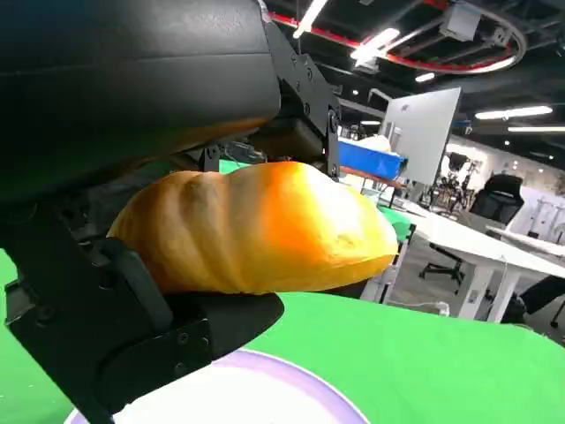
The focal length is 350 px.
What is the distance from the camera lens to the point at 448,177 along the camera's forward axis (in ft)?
16.440

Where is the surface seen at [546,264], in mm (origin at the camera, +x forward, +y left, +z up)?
(1173, -885, -176)

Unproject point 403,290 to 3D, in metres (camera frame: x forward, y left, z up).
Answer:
(2.851, -0.956, -0.634)

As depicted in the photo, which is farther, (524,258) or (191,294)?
(524,258)

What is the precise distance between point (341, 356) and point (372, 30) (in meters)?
5.779

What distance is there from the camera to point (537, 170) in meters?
5.334

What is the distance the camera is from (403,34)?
509.3 cm

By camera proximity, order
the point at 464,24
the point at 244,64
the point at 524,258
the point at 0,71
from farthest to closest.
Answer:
1. the point at 464,24
2. the point at 524,258
3. the point at 244,64
4. the point at 0,71

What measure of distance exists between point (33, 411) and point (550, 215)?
6374mm

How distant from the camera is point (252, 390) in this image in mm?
274

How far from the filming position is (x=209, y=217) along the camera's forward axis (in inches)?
3.60

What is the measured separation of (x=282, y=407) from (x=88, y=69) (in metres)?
0.275

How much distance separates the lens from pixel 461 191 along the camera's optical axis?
16.515ft

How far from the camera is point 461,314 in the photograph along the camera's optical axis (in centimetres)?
114.6

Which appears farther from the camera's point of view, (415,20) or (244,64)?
(415,20)

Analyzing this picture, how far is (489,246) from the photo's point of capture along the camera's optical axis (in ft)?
3.991

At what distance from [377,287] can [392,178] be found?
326 mm

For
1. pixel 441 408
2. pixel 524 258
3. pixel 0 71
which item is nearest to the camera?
pixel 0 71

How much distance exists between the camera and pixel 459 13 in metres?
3.937

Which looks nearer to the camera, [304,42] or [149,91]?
[149,91]

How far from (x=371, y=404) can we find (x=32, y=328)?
1.004 feet

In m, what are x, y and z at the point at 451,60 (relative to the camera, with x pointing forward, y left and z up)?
(5.419, -2.581, 2.412)

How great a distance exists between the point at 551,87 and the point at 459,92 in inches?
173.15
